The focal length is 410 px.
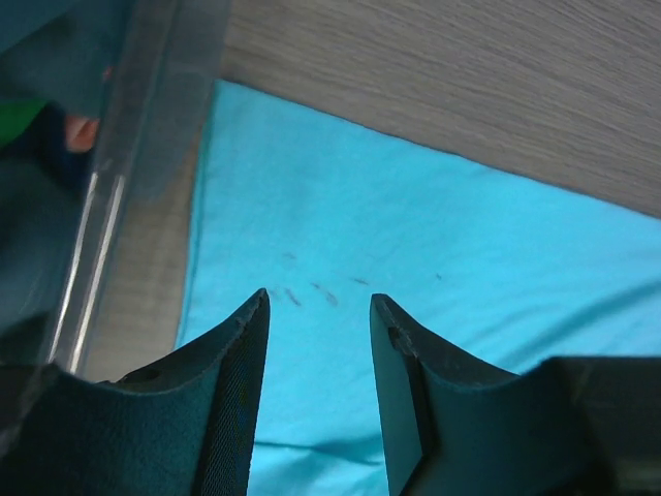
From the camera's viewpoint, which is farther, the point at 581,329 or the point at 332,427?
the point at 581,329

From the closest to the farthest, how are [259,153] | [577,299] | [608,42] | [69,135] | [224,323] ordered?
[224,323] → [69,135] → [259,153] → [608,42] → [577,299]

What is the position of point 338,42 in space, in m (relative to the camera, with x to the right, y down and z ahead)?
(0.004, -0.113, 0.221)

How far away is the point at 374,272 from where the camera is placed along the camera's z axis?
271 mm

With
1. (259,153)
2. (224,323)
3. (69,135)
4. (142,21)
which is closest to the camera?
(224,323)

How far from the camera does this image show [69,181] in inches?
6.24

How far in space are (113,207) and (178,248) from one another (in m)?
0.085

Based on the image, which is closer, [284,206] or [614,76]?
[284,206]

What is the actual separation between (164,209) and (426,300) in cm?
18.2

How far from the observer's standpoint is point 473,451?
5.6 centimetres

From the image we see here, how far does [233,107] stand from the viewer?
0.217 metres

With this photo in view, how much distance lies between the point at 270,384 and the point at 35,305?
0.529ft

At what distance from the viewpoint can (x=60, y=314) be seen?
0.489 feet

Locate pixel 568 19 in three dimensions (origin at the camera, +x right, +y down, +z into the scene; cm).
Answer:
(15.0, -14.6, 25.3)

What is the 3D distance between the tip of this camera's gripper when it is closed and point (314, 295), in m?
0.115

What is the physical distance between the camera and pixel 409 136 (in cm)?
24.9

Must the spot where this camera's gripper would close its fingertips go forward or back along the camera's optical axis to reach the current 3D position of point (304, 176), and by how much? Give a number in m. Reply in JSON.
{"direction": "forward", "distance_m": 0.089}

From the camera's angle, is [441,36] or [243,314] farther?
[441,36]

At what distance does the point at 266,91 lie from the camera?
21.8cm

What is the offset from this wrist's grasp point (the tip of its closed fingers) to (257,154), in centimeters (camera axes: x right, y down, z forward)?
(-3.8, -7.2, 7.8)

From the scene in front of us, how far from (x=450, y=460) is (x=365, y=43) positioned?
0.219 metres

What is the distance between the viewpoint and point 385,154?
0.248 metres

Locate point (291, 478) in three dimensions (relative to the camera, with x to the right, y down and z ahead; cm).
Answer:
(-2.9, 16.9, 29.8)

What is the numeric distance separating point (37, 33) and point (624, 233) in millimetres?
385

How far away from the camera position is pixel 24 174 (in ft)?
0.492

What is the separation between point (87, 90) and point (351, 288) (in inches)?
7.22

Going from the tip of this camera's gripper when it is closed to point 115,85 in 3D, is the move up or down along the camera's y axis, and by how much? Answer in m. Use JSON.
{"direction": "up", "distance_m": 0.075}
